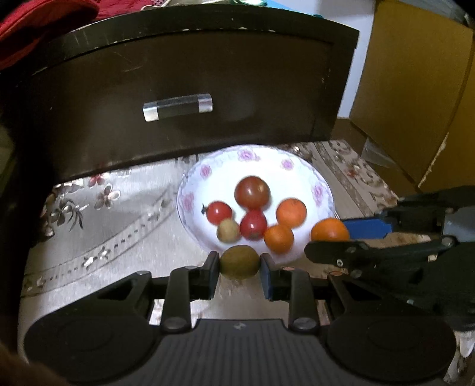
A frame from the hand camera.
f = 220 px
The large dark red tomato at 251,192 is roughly 3.9 cm across.
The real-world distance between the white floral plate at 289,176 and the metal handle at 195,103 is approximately 15.9 cm.
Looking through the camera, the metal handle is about 25.9 cm away.
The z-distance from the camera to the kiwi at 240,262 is 14.0 cm.
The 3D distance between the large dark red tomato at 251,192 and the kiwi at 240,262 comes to 11.4 cm.
